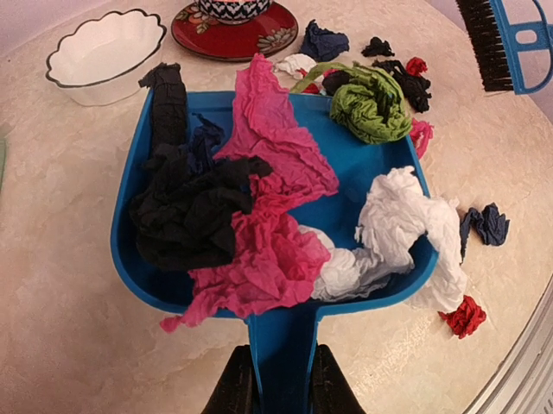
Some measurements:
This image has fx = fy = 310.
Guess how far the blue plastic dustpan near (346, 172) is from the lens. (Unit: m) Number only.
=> 0.132
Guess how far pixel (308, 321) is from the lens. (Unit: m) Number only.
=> 0.081
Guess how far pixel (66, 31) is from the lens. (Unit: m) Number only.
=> 0.329
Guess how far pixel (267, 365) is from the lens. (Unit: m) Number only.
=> 0.078
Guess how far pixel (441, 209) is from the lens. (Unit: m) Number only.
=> 0.092
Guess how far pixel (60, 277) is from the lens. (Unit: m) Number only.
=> 0.207
